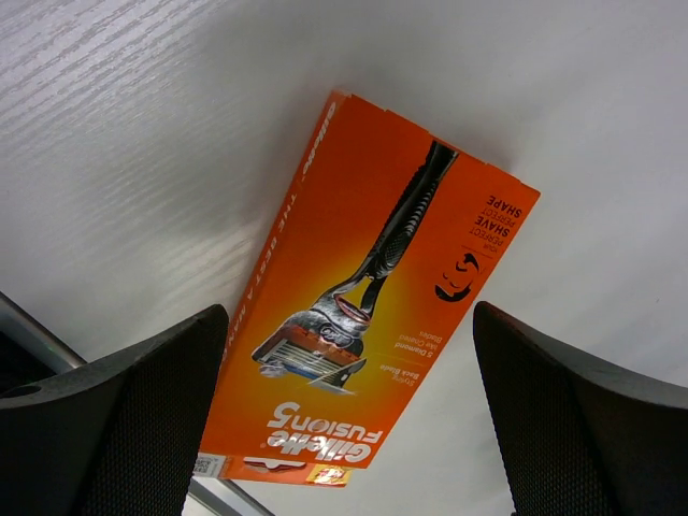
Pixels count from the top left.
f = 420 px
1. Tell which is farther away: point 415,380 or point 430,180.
point 415,380
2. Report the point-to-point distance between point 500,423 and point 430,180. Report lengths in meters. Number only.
0.093
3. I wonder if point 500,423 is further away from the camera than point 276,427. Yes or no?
No.
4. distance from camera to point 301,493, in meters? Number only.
0.274
